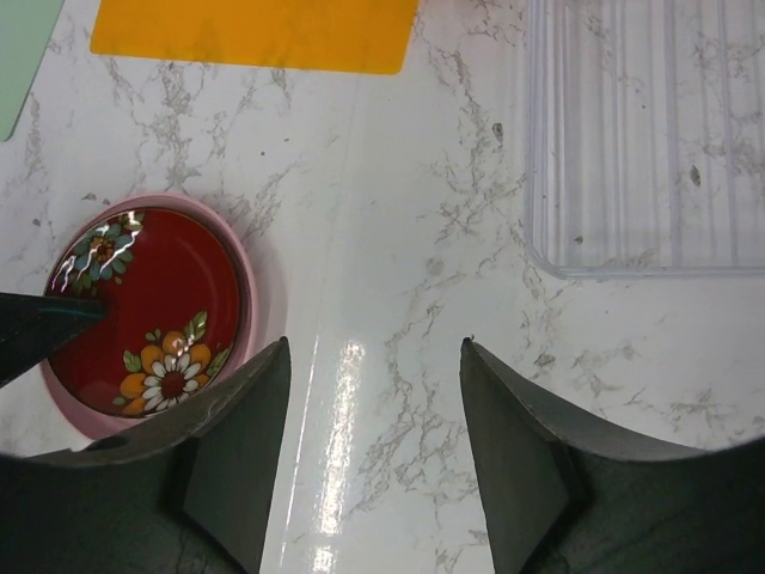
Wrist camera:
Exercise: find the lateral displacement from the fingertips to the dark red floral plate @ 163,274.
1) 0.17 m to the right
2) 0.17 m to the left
2
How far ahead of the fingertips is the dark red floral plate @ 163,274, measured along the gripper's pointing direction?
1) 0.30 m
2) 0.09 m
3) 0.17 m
3
